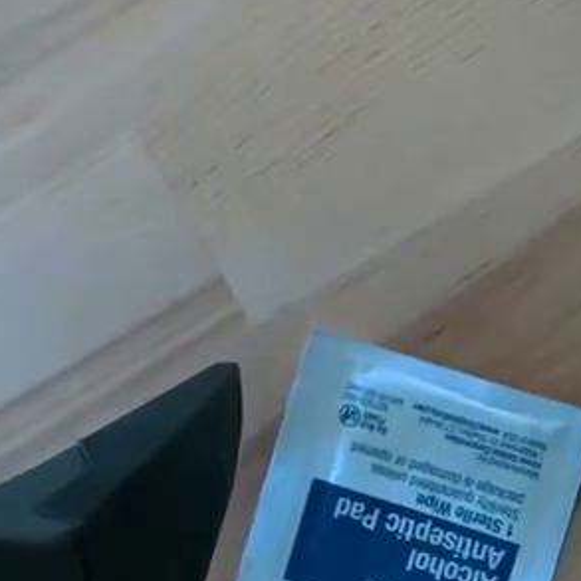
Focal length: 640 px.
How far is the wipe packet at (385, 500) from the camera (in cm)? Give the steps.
True size ≈ 4.5 cm
Endpoints: (271, 466), (559, 553)
Apparent size = √((559 − 271)² + (553 − 466)²) = 301 px
Depth = focal length × true size / apparent size = 640 × 4.5 / 301 = 9.6 cm
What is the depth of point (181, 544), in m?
0.08
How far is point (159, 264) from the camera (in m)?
0.10
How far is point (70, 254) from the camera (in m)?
0.10
